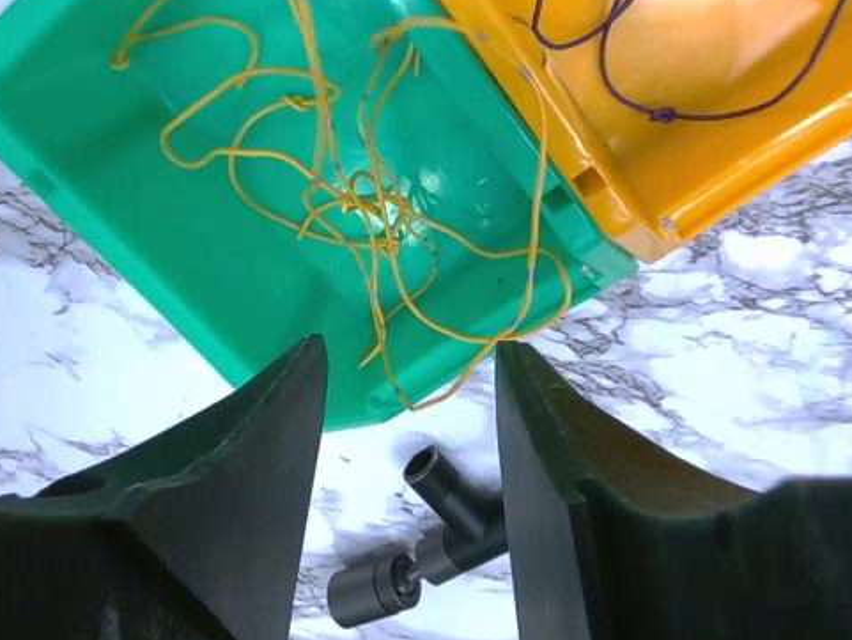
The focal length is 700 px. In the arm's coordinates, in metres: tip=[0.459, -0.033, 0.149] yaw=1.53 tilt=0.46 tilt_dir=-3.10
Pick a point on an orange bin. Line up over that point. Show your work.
Orange bin: pixel (727, 22)
Spot straight below the gripper: (442, 184)
Offset right in the picture: about 0.096 m
Offset up in the picture: about 0.060 m
Picture right, in the arm's axes = (cos(yaw), sin(yaw)) = (cos(1.53), sin(1.53)) = (0.041, 0.999)
Picture up, in the arm's axes = (-sin(yaw), cos(yaw)) = (-0.999, 0.041)
Move = offset right * picture right + offset up * picture up = 0.096 * (0.041, 0.999) + 0.060 * (-0.999, 0.041) = (-0.056, 0.098) m
New position = tip + move = (0.459, -0.033) + (-0.056, 0.098) = (0.403, 0.065) m
Distance to move = sqrt((-0.056)^2 + 0.098^2) = 0.113 m
Lined up before the move (within 0.02 m)? 0.113 >= 0.02, so no
